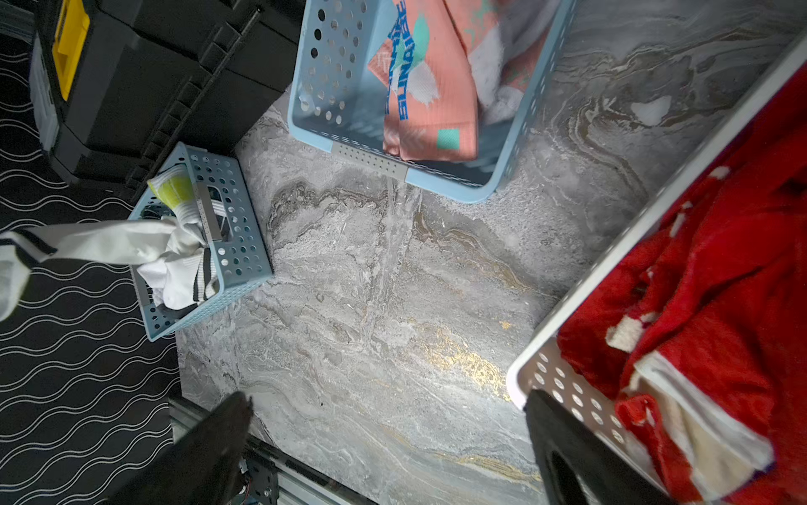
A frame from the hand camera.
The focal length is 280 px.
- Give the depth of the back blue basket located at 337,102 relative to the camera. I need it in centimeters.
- Somewhere near 31cm.
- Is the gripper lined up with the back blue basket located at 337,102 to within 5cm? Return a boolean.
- false
